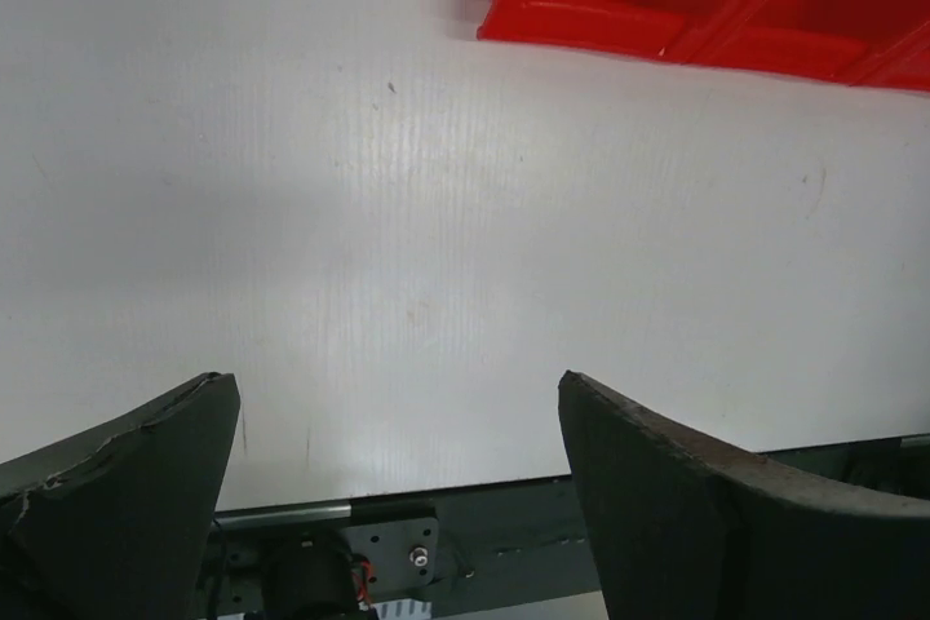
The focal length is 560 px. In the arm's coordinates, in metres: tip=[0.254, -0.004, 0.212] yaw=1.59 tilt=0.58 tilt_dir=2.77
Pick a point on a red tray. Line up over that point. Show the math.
Red tray: at (847, 41)
Going straight down, the gripper lands at: (320, 235)
Offset right in the picture ~ 0.292 m
Offset up in the picture ~ 0.106 m
Picture right, in the arm's axes = (cos(yaw), sin(yaw)) = (cos(1.59), sin(1.59)) = (-0.019, 1.000)
Picture up, in the arm's axes = (-sin(yaw), cos(yaw)) = (-1.000, -0.019)
Move = offset right * picture right + offset up * picture up = 0.292 * (-0.019, 1.000) + 0.106 * (-1.000, -0.019) = (-0.112, 0.290) m
Target = tip + move = (0.254, -0.004) + (-0.112, 0.290) = (0.142, 0.286) m
Distance to move = sqrt((-0.112)**2 + 0.290**2) = 0.311 m
Lined up to begin with (within 0.02 m)? 0.311 >= 0.02, so no
